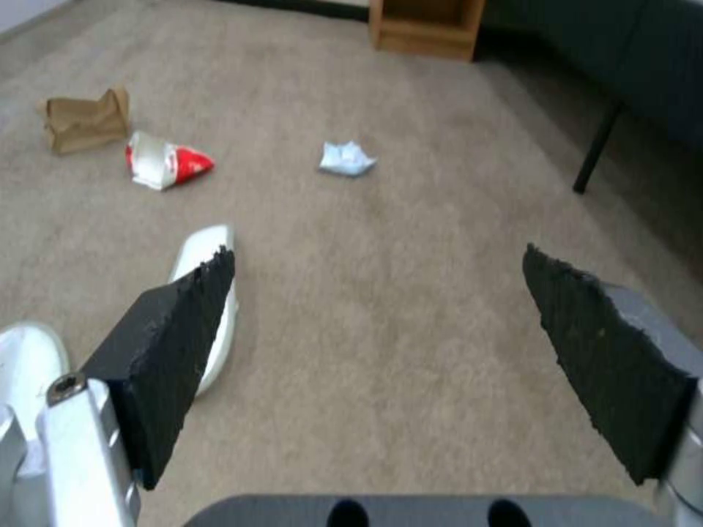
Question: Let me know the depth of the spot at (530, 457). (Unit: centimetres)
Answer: About 44.6 centimetres.

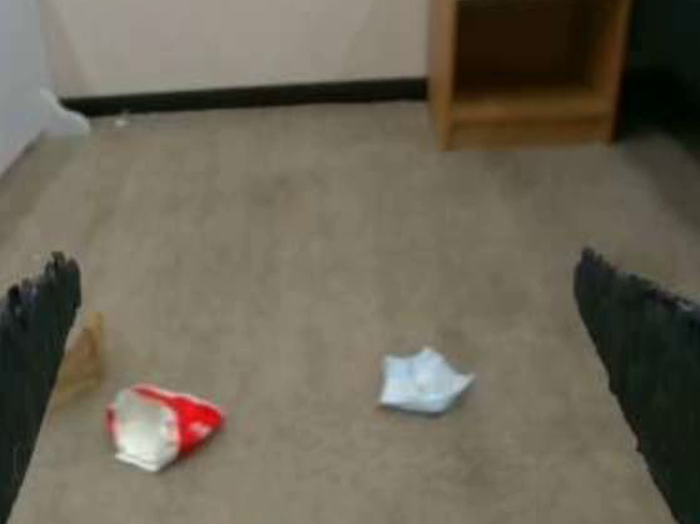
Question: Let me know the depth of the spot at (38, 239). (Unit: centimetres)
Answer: About 123.6 centimetres.

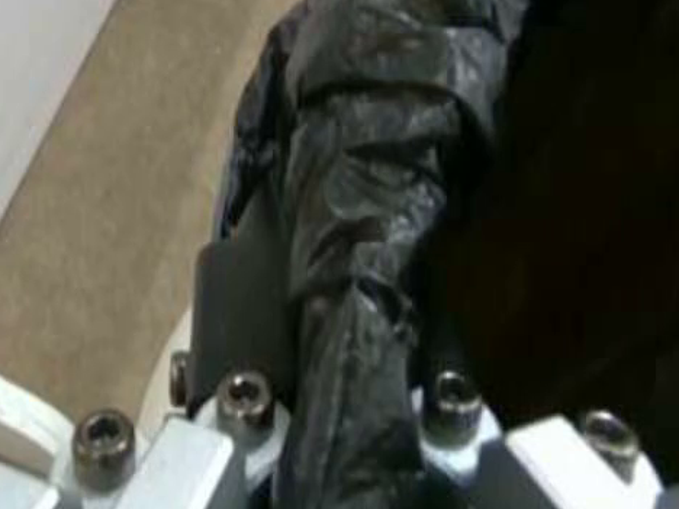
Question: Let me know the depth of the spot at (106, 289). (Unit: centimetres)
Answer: About 60.9 centimetres.

